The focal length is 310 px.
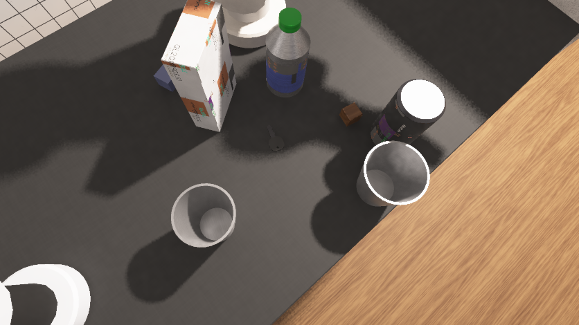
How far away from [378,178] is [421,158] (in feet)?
0.29

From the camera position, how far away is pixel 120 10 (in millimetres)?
574

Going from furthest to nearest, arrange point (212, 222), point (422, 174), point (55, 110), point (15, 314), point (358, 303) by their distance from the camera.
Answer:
point (358, 303)
point (55, 110)
point (212, 222)
point (422, 174)
point (15, 314)

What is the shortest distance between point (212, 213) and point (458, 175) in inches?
48.50

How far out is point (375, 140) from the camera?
1.663 feet

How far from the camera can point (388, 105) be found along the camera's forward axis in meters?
0.45

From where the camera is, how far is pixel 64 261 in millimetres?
436

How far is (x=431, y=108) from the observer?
0.41 metres

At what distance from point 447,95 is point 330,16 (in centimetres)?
25.9

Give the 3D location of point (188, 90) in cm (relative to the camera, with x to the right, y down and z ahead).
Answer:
(-12.9, -9.2, 39.7)

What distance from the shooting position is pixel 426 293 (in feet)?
3.95

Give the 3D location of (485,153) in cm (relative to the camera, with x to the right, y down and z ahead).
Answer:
(87.1, -3.8, 140.1)

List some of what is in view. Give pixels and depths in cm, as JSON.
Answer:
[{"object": "cube", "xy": [350, 114], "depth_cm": 50.8}, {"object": "cup", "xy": [203, 215], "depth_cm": 46.4}, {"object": "bottle", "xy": [287, 54], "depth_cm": 43.4}]

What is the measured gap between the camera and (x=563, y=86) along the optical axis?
1539mm

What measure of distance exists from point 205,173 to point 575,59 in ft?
6.54

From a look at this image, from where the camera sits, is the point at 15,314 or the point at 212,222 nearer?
the point at 15,314

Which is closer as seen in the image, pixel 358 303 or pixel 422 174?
pixel 422 174

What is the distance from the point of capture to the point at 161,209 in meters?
0.47
